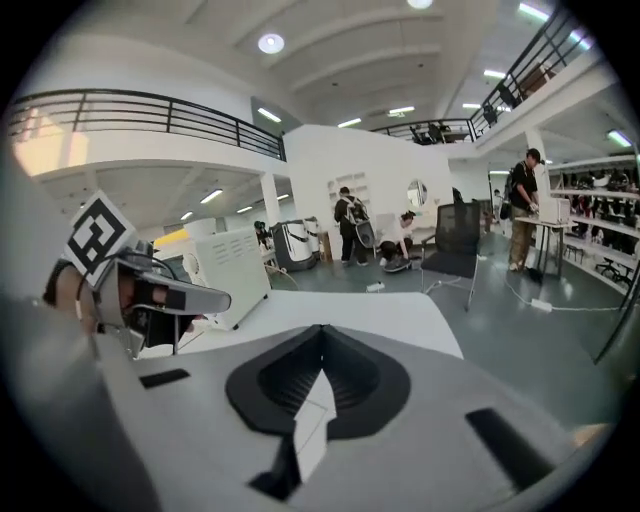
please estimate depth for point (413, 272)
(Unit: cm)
Close to 208.4 cm.
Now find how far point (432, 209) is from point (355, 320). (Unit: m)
approx 3.582 m
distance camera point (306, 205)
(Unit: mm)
About 3976 mm from the camera.
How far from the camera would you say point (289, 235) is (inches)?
I'd say 119.8 in.
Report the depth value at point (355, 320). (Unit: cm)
I'd estimate 36.2 cm.
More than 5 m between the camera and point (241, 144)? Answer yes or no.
no
